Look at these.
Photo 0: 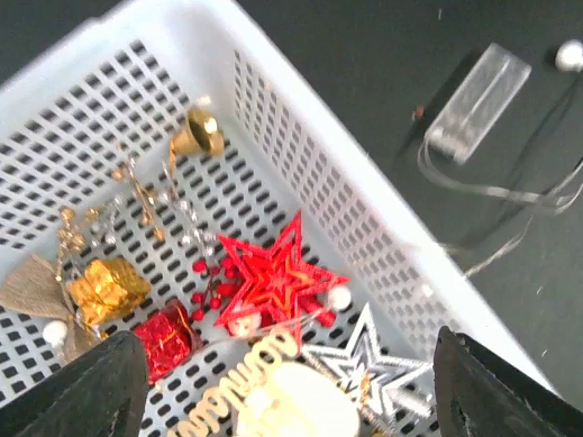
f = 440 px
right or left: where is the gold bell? left
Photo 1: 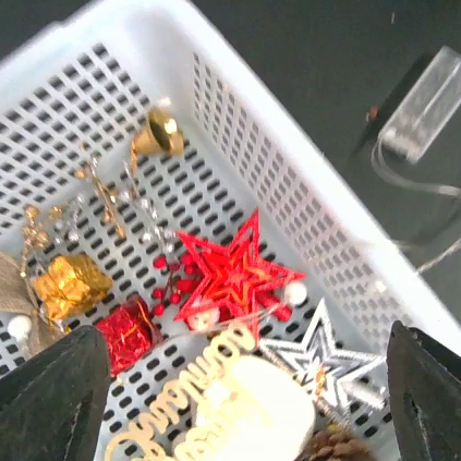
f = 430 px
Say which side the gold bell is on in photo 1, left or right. left
